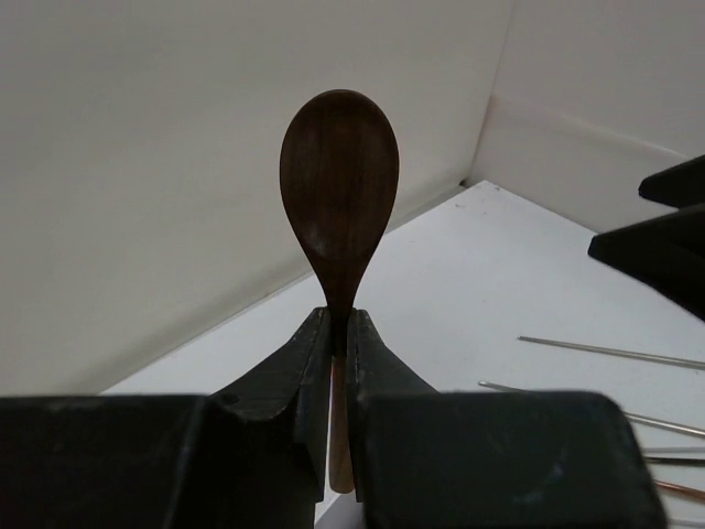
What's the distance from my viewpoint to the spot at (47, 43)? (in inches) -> Looks like 9.5 inches.
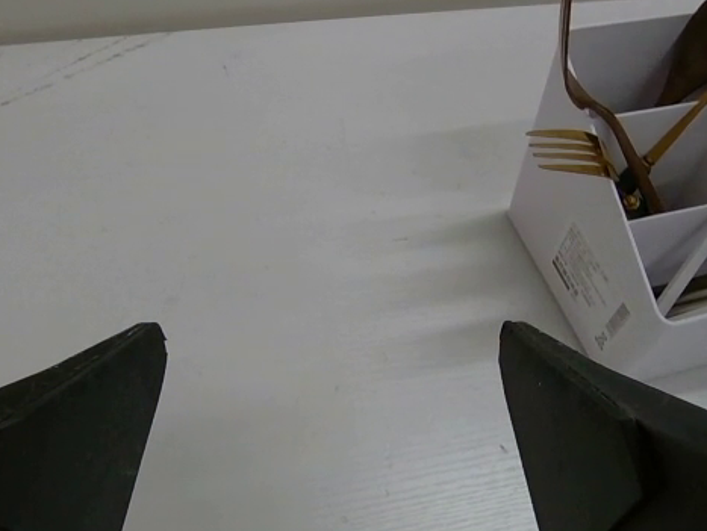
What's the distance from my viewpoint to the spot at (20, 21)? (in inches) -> Looks like 19.9 inches.
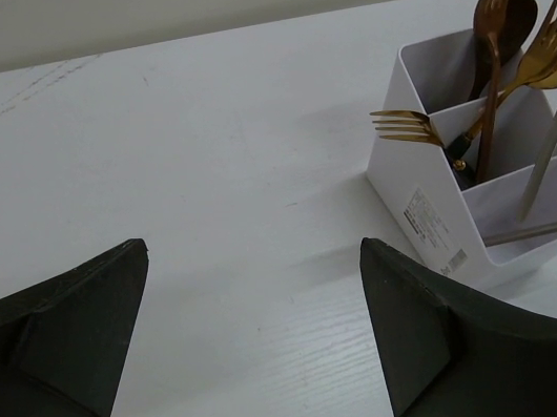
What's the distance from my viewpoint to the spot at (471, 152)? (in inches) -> Looks like 12.5 inches.
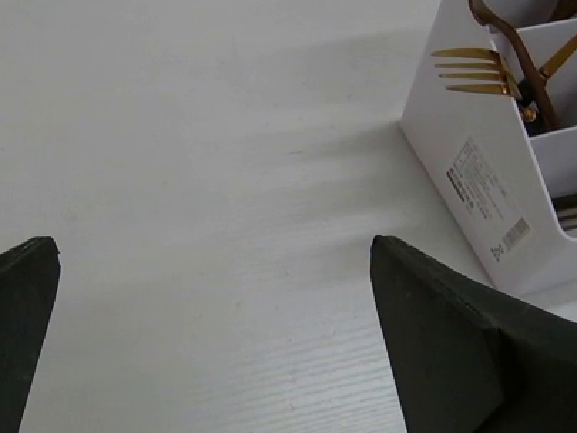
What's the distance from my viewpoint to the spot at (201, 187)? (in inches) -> Looks like 13.9 inches.
